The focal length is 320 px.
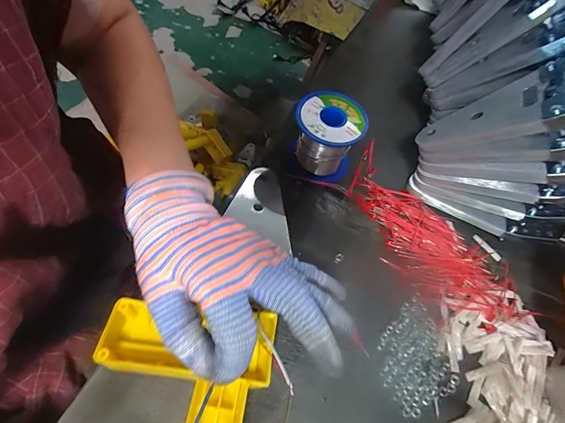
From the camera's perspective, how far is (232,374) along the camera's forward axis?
0.176m

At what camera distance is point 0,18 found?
6.96 inches

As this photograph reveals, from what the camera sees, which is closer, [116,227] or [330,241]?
[330,241]

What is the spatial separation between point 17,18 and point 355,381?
32.0cm

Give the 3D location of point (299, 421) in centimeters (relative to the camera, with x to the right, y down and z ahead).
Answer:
(1.2, 14.9, 22.9)

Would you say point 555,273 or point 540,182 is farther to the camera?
point 555,273

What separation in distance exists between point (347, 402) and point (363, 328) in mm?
56

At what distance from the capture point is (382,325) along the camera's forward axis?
0.266m

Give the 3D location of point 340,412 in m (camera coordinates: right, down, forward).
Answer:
(0.042, 0.146, 0.235)

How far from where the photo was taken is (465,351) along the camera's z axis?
266 mm

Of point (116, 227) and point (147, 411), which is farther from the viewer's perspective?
point (116, 227)

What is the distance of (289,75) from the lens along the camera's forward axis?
1626 mm

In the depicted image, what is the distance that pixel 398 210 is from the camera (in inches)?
12.66

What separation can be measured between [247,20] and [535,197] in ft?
6.767

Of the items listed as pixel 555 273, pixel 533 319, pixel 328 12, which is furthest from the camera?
pixel 328 12

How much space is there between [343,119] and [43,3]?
0.233 metres

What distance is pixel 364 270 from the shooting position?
0.951 ft

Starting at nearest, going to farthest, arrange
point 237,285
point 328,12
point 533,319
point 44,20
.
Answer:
point 237,285, point 44,20, point 533,319, point 328,12

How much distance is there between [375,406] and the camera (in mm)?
238

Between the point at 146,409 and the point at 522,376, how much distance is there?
279mm

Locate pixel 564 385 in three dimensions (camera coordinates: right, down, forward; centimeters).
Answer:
(20.9, 12.9, 24.0)

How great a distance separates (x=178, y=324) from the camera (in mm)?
185

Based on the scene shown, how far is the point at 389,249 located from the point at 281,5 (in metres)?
1.995
